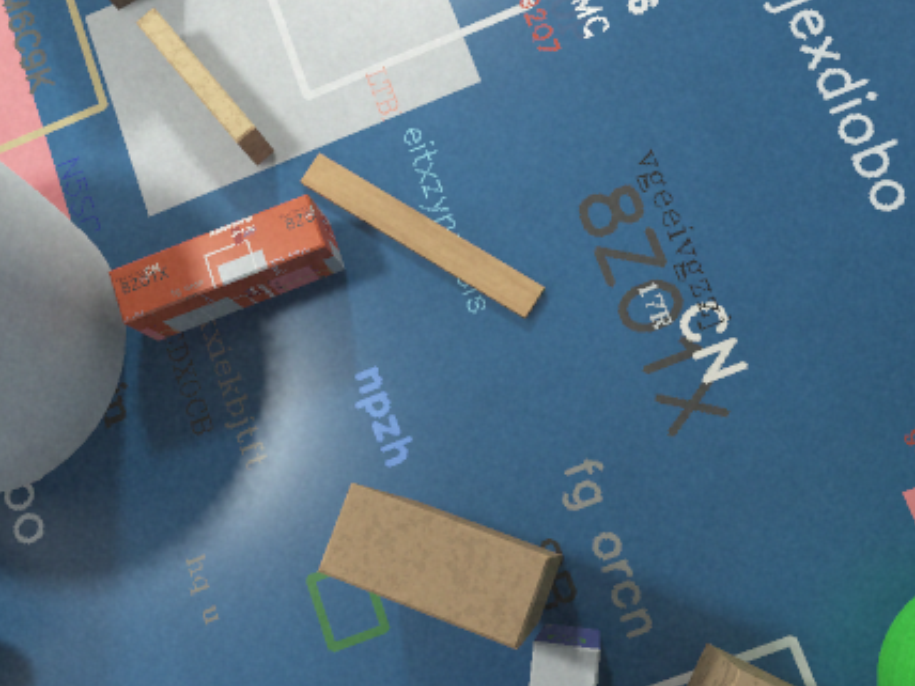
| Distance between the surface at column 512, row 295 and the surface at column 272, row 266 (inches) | 3.1 inches |
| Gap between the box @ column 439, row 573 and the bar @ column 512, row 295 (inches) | 2.7 inches |
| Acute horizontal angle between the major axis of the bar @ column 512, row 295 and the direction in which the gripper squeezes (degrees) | 33° |
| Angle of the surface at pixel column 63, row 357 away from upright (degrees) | 4° |
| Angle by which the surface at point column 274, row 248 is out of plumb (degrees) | 89° |
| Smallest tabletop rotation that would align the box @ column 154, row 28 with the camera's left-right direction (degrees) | 51° |
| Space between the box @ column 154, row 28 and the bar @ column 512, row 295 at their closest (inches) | 0.6 inches |
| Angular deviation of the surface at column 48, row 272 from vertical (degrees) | 3° |
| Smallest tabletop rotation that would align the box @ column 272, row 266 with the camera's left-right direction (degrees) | 19° |
